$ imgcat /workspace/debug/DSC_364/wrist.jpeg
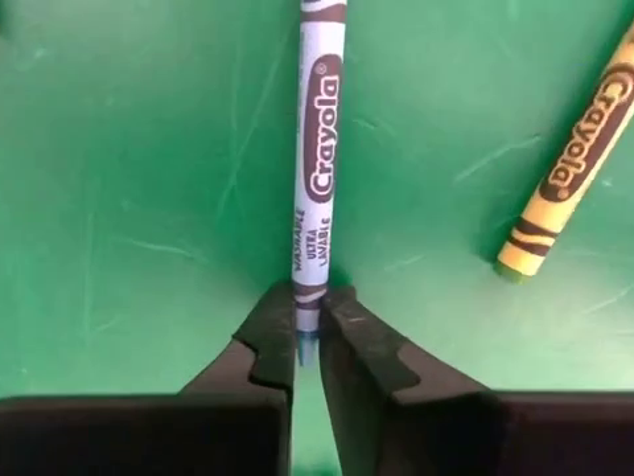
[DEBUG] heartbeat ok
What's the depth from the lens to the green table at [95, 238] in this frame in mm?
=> 98 mm from the camera.
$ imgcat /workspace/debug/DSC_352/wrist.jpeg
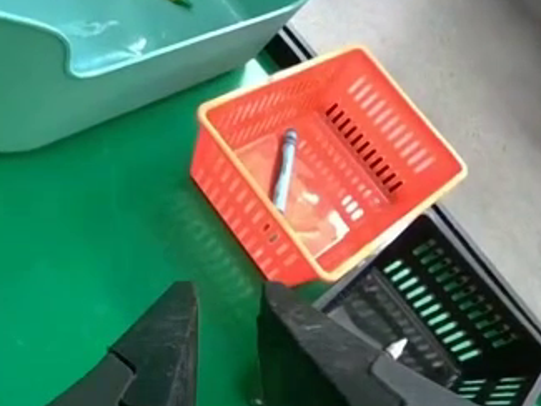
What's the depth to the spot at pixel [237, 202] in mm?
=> Roughly 298 mm from the viewpoint.
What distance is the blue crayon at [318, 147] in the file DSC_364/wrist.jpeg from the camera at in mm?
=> Around 86 mm.
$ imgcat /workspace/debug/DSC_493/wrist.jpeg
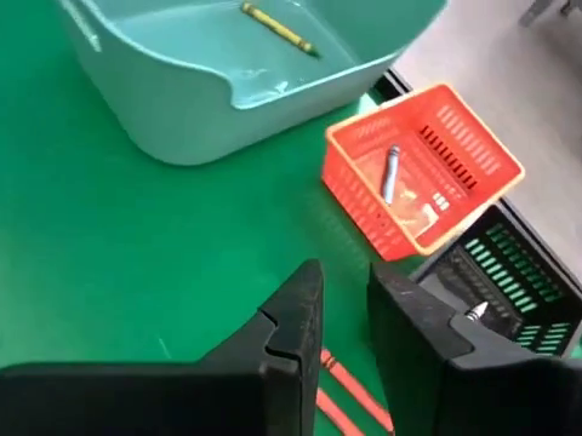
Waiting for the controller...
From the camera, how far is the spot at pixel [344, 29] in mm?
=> It's 399 mm away.
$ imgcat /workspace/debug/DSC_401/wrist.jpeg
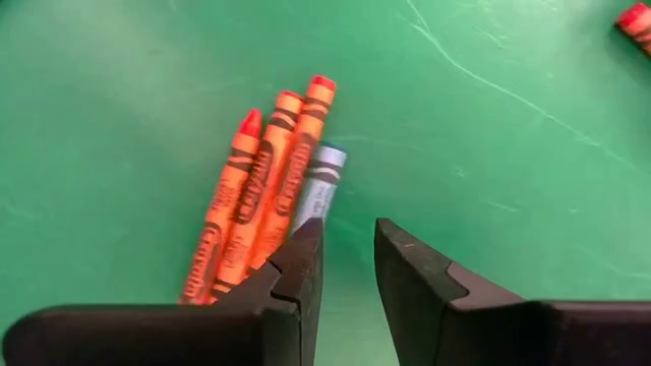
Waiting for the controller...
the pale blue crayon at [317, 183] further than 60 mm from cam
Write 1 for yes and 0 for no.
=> 1
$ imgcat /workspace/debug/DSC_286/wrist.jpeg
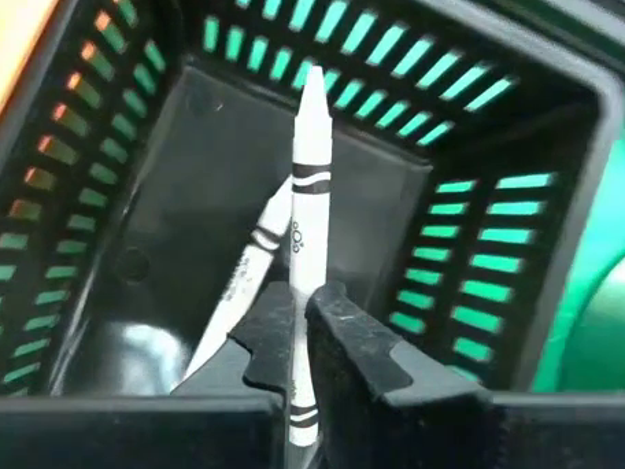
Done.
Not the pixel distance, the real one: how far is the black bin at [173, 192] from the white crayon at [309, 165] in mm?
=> roughly 52 mm
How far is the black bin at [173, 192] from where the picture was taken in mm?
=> It's roughly 129 mm from the lens.
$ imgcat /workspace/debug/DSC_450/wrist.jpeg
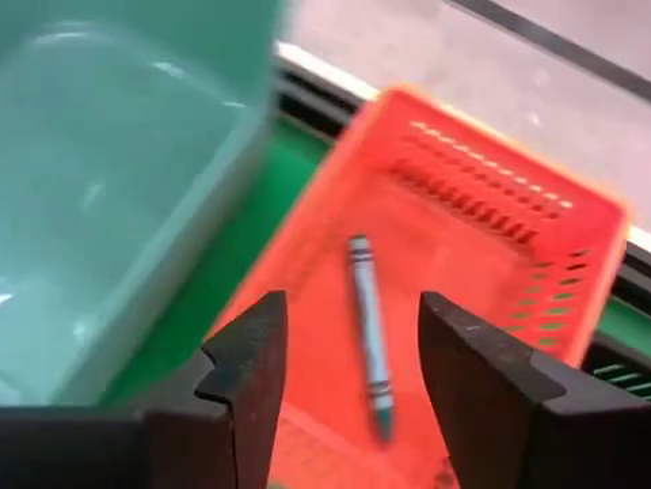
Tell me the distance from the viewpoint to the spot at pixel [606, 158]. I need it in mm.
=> Depth: 1021 mm.
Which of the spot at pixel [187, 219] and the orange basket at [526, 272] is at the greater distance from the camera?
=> The orange basket at [526, 272] is the more distant one.
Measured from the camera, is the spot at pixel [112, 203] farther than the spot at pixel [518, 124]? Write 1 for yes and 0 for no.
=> 0
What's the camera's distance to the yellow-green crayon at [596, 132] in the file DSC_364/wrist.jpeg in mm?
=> I'd say 92 mm.
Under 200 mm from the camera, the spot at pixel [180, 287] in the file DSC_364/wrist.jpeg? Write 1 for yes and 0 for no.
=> 1
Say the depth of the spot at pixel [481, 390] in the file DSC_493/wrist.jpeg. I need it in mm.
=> Somewhere near 49 mm.
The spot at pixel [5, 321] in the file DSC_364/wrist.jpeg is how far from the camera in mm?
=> The depth is 105 mm.
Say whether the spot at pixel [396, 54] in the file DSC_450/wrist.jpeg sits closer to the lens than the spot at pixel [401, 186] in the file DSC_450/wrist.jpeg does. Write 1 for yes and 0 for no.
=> 0
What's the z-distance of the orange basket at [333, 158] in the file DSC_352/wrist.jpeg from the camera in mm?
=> About 394 mm.
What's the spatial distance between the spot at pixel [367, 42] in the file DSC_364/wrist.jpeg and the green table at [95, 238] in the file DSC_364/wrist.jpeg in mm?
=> Around 75 mm, point to point.
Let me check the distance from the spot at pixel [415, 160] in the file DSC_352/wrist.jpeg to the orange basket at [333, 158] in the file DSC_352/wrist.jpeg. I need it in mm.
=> My estimate is 54 mm.
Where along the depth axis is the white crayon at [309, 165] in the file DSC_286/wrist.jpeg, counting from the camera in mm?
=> Depth: 97 mm.
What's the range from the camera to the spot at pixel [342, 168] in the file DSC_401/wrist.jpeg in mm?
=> That's 119 mm.
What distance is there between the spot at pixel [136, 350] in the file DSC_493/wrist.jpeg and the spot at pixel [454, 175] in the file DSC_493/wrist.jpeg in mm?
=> Straight line: 306 mm.
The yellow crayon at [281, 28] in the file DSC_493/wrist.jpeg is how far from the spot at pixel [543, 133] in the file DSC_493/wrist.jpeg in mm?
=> It's about 2069 mm.
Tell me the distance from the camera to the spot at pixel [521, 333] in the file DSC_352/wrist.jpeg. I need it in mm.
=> The depth is 329 mm.
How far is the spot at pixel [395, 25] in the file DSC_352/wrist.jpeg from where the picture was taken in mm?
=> I'd estimate 2217 mm.
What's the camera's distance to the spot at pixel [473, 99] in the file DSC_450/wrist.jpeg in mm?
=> I'd say 1050 mm.
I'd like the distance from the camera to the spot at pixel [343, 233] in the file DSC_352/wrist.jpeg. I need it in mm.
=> It's roughly 364 mm from the lens.
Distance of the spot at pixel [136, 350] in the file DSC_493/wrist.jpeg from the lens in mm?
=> Around 236 mm.
